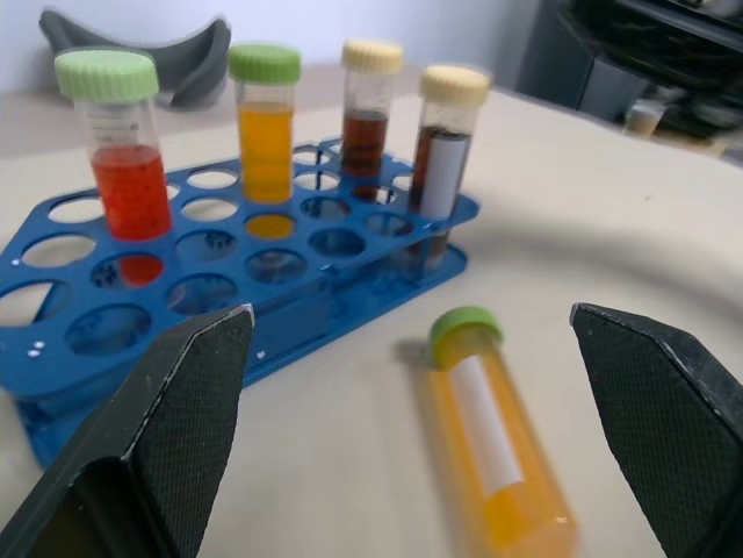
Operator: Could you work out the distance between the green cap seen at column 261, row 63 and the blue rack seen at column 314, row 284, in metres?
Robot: Around 0.113 m, point to point.
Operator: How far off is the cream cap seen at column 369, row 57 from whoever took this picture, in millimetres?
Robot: About 269 mm from the camera.
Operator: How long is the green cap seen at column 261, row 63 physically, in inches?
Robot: Probably 1.4 in.
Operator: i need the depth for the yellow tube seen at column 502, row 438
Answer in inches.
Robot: Close to 6.9 in.
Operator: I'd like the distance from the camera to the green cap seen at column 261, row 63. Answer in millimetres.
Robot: I'd say 226 mm.
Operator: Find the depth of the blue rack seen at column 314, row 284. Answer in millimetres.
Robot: Looks like 218 mm.
